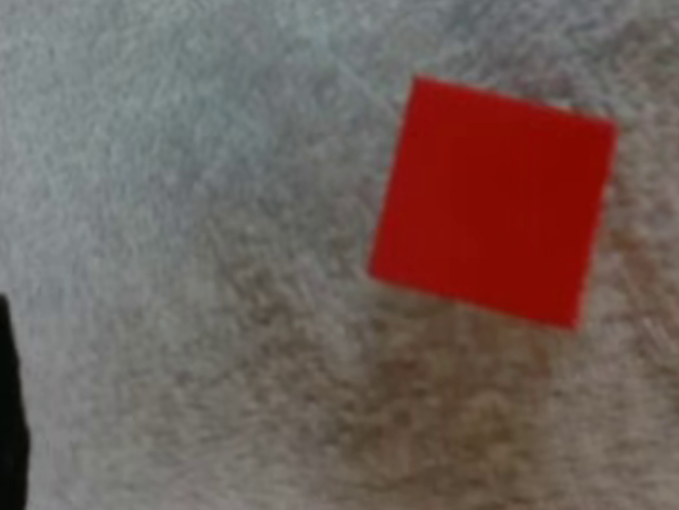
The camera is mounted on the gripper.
Operator: The red cube at pixel 490,198: how wide?
[A] 5.8 cm
[B] 2.5 cm
[C] 1.7 cm
[D] 3.8 cm
Robot: [D]
Operator: Depth reading at the red cube at pixel 490,198?
[A] 42.2 cm
[B] 21.1 cm
[C] 5.2 cm
[D] 10.5 cm
Robot: [B]
